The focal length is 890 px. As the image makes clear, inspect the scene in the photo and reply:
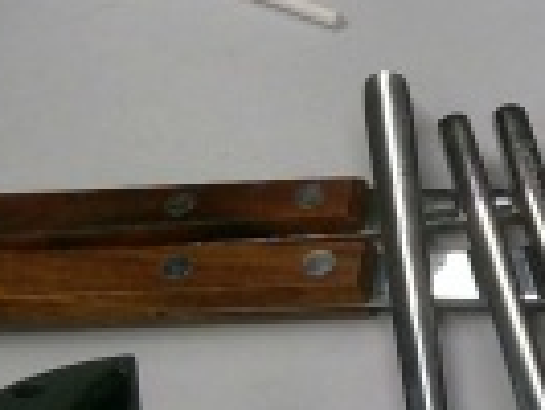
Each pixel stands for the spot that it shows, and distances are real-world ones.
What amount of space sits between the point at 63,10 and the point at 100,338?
0.13 meters

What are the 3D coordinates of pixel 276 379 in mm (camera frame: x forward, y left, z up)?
(160, -1, -31)

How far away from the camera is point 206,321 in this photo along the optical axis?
175 millimetres

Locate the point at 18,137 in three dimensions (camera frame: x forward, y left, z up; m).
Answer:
(0.235, 0.058, 0.015)

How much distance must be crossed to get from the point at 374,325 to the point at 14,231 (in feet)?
0.25

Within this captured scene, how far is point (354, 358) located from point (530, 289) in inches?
1.35

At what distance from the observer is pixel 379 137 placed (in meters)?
0.19

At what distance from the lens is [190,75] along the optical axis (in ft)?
0.78

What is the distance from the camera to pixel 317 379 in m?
0.16

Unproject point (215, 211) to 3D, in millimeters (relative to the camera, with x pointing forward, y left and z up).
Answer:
(181, 10, -2)

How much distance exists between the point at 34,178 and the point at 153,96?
1.36 inches

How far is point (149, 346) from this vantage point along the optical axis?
17.5cm

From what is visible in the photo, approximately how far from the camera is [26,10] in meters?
0.28

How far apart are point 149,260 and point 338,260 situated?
3.6 cm

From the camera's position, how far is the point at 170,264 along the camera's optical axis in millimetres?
173

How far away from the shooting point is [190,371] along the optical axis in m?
0.17

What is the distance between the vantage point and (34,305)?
0.18 metres

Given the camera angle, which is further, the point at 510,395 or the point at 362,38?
the point at 362,38
